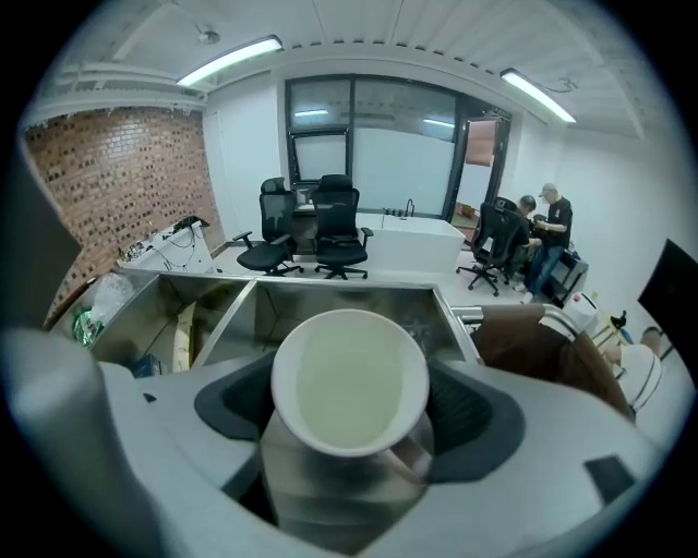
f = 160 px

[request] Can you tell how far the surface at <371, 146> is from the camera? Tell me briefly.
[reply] 2.01 m or so.
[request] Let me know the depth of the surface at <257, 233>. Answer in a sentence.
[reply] The surface at <257, 233> sits about 2.59 m away.
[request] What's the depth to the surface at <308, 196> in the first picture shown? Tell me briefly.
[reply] Roughly 2.28 m from the viewpoint.
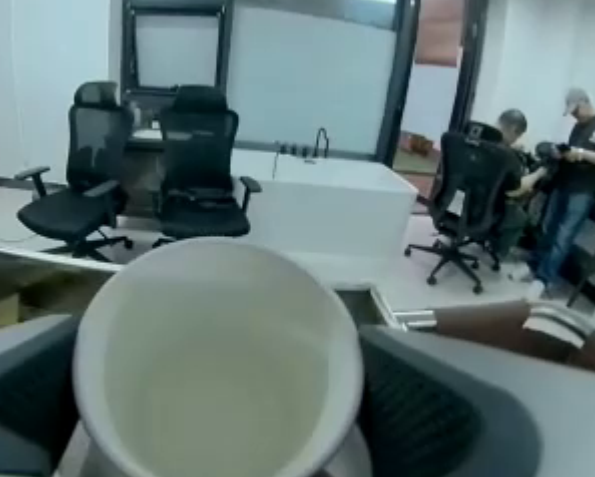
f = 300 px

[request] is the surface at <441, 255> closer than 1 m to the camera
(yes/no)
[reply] no
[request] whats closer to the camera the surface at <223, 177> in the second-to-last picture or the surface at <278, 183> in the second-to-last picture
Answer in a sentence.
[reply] The surface at <278, 183> in the second-to-last picture is closer to the camera.
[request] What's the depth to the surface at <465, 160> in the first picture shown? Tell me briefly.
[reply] 2.27 m from the camera.
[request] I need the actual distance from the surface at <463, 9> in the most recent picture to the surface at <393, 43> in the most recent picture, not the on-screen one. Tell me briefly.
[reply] Looks like 0.94 m.
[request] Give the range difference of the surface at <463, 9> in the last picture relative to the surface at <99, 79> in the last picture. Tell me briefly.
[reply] 0.59 m, approximately.
